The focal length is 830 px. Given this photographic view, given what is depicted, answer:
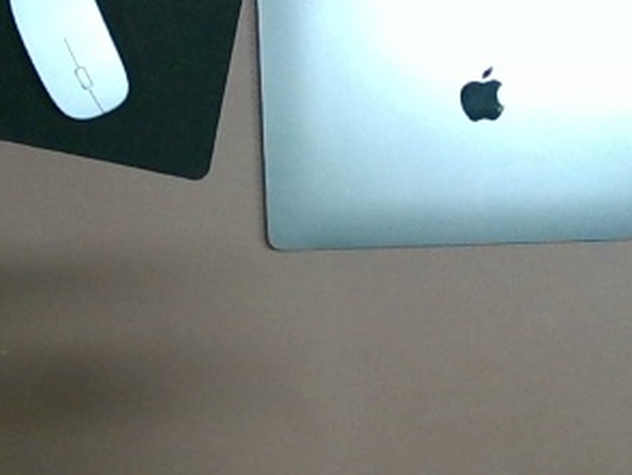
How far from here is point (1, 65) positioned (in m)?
0.576

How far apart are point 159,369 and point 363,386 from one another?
5.95 inches

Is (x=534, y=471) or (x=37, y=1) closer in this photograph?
(x=37, y=1)

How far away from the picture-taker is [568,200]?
593mm

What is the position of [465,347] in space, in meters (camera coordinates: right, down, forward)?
(0.108, 0.080, 0.615)

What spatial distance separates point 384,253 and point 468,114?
0.115 m

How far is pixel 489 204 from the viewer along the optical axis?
1.946 feet

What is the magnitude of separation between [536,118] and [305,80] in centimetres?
16.3

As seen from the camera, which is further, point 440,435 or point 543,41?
point 440,435

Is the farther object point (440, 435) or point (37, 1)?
point (440, 435)

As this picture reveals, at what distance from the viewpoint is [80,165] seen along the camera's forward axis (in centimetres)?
59.1

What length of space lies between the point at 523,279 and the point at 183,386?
26.1 centimetres

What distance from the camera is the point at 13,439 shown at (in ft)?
2.050

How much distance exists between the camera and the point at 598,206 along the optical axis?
1.949ft

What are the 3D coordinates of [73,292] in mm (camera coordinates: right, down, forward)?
(-179, 40, 606)

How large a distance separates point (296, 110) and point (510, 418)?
0.903 ft

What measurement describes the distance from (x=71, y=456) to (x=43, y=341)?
92 mm

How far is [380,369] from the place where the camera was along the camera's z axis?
2.027ft

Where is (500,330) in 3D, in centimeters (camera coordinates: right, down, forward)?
(13.3, 6.7, 61.3)

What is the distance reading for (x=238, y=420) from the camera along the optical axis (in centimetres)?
62.4

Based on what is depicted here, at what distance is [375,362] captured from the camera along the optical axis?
0.617 m
